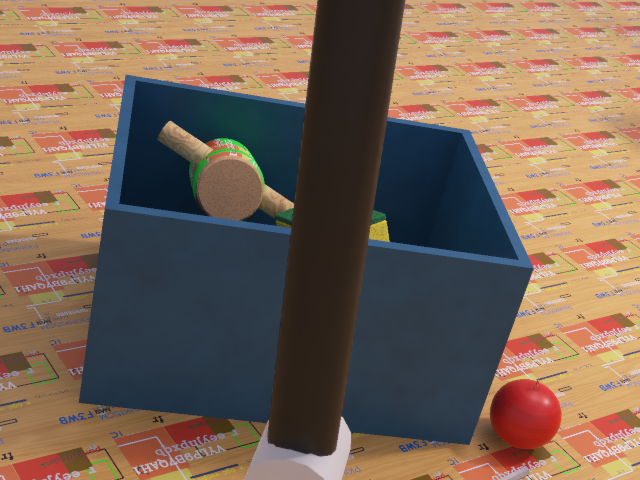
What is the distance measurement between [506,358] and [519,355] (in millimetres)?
21

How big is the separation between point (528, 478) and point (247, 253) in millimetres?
379

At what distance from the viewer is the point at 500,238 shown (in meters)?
1.11

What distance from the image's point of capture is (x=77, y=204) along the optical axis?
1402 mm

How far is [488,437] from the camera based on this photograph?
1.17m

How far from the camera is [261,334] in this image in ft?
3.48

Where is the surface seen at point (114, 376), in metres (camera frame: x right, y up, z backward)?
(-0.197, -0.131, -1.071)

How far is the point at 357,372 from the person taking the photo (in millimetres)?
1094

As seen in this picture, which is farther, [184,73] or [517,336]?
[184,73]

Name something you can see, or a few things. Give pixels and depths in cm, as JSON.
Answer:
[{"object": "jar", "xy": [227, 181], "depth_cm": 115.3}]

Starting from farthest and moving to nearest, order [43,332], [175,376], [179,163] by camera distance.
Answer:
[179,163]
[43,332]
[175,376]

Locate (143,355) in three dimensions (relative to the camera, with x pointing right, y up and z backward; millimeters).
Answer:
(-168, -110, -1061)

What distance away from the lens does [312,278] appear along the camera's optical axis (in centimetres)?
68.6

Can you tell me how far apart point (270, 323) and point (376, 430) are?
175 millimetres

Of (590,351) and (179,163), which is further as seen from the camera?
(590,351)

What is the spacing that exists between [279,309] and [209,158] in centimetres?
20.5

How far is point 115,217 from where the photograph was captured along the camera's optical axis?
981 millimetres

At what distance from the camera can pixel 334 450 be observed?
0.77 m
